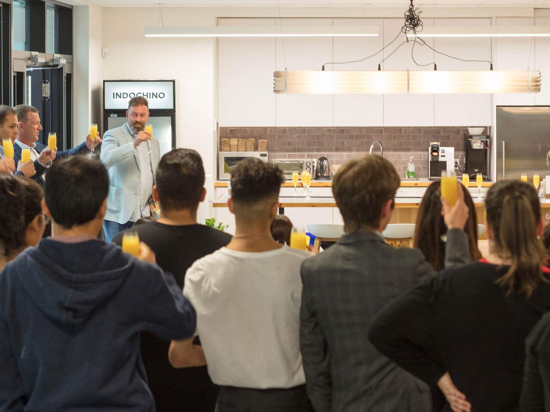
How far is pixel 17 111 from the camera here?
629 cm

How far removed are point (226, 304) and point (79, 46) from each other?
7850mm

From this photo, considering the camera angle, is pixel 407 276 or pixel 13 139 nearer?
pixel 407 276

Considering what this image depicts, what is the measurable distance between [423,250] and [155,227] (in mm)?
896

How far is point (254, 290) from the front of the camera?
7.73ft

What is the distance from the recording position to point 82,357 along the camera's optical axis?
2.01 metres

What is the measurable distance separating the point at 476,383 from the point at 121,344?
899mm

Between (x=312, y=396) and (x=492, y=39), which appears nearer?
(x=312, y=396)

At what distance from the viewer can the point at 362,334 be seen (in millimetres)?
2245

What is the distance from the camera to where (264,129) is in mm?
10274

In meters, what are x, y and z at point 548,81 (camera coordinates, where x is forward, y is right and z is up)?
(9.48, 3.32, 1.51)

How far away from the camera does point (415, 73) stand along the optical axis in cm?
745

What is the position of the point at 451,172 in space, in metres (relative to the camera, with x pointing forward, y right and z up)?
(2.46, 0.55, 0.10)

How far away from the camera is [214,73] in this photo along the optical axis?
978cm

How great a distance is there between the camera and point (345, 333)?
2259mm

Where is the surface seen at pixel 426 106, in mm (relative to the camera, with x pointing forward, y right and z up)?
(9721, 1859, 1226)

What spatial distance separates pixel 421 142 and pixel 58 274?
8.60 meters

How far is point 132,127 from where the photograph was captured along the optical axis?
6395 mm

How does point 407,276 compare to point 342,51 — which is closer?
point 407,276

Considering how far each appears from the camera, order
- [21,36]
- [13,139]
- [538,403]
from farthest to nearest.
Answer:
[21,36] → [13,139] → [538,403]

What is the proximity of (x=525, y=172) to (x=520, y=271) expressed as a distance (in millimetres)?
8019

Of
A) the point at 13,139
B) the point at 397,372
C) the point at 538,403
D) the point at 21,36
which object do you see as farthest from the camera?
the point at 21,36

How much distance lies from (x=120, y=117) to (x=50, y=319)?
798cm
